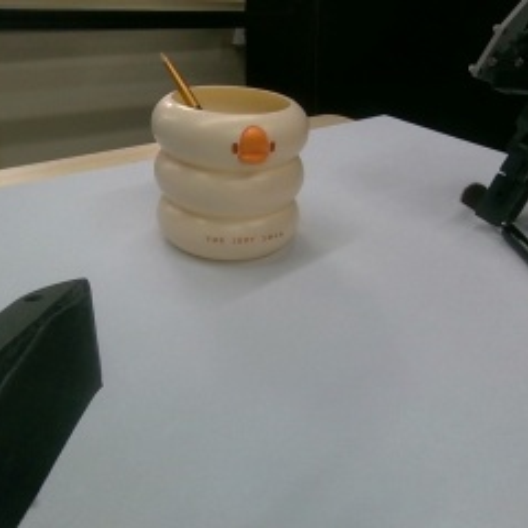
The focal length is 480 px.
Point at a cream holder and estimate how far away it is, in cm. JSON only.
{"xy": [232, 144], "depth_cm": 27.4}
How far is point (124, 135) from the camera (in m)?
1.632
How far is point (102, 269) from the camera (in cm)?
30.5
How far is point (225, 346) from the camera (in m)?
0.252
